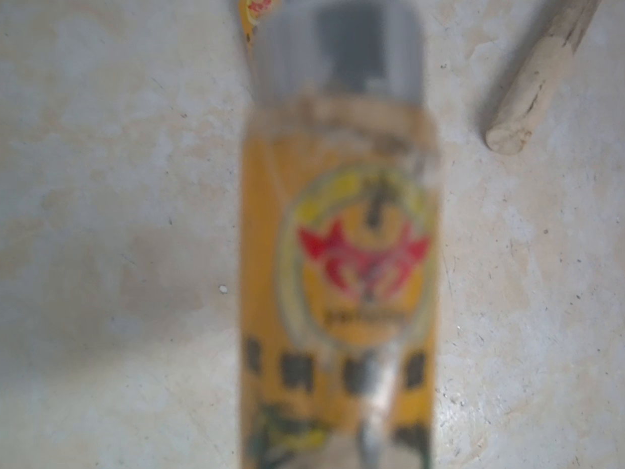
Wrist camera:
deeper of the surface at <161, 356> and the surface at <550, 444>: surface at <550, 444>
distance between the surface at <550, 444> and the surface at <161, 356> (inches): 9.3
camera range to the surface at <476, 208> (inches): 7.9
far object the surface at <511, 45> vs the surface at <476, 449>: surface at <511, 45>
viewer distance to the surface at <493, 415> (inches): 7.5
